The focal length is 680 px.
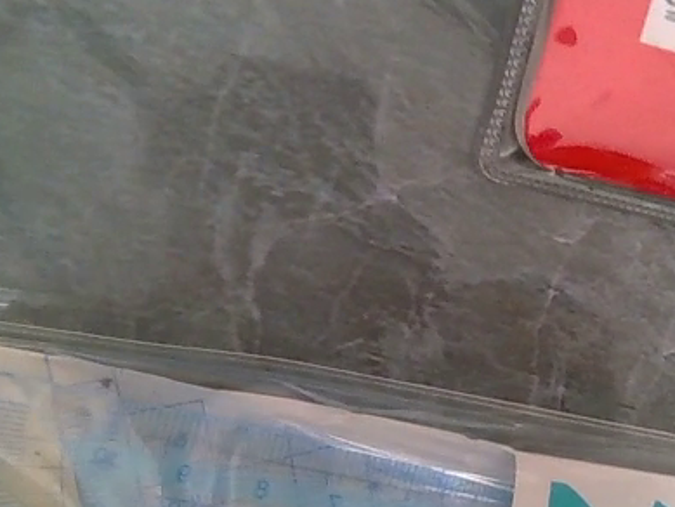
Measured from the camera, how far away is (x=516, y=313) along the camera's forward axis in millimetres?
101

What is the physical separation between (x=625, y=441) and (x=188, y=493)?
0.227ft

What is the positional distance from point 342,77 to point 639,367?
0.064 metres

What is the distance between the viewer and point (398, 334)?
0.100 meters

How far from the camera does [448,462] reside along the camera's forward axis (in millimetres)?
102

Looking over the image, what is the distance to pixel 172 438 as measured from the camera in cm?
9.9

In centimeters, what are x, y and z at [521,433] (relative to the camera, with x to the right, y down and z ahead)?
(2.9, 2.8, 10.4)

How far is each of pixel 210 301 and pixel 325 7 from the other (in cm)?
4.2

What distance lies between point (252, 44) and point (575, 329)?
62 millimetres

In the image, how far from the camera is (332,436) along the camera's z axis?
0.101 meters

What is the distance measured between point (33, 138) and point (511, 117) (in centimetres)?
6.3

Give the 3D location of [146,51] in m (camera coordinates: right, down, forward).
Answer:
(-0.024, -0.025, 0.091)

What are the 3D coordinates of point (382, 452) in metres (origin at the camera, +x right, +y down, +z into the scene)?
(0.007, 0.030, 0.102)

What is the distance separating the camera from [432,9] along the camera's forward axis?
0.306ft

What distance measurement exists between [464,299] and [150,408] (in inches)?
1.87

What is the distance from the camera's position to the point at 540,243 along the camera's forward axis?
100 millimetres

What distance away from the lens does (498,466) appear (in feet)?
0.338

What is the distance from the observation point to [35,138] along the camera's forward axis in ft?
0.302
